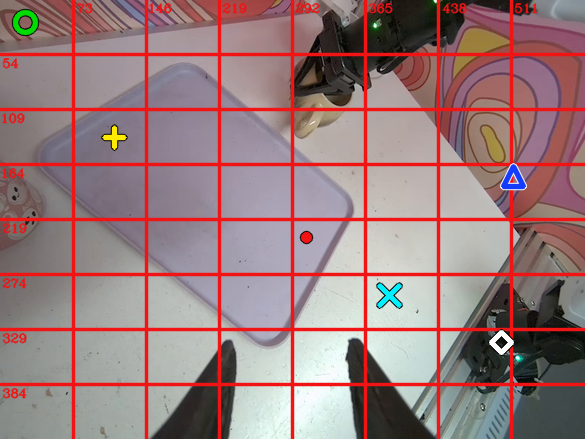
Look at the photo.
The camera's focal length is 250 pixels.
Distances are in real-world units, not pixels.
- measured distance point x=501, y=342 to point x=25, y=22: 0.874m
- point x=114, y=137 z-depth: 0.339m
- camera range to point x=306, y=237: 0.387m
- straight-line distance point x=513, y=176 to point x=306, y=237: 0.555m
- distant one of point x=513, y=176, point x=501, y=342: point x=513, y=176
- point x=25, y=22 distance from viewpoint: 0.353m
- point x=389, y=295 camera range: 0.404m
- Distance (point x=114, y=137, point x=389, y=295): 0.469m
